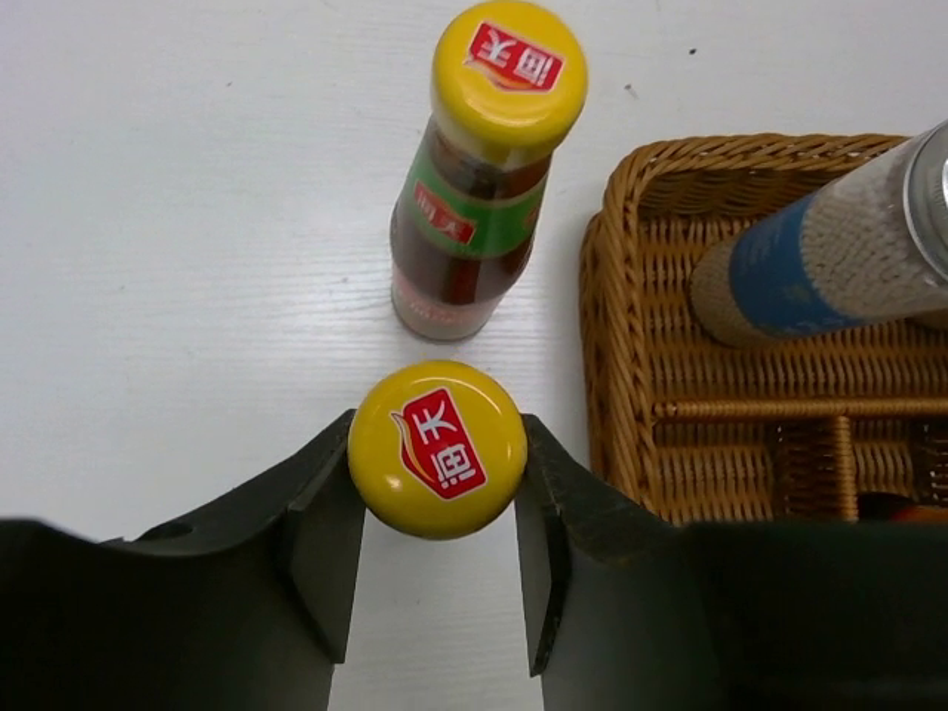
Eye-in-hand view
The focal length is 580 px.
> Which one is closer up, the wicker tray seen at 729,443 or the yellow-capped bottle seen at 436,433?
[a] the wicker tray
[b] the yellow-capped bottle
b
> Any idea how far the wicker tray seen at 729,443 is from the yellow-capped bottle seen at 436,433?
[a] 24 inches
[b] 37 inches
[c] 9 inches
[d] 15 inches
c
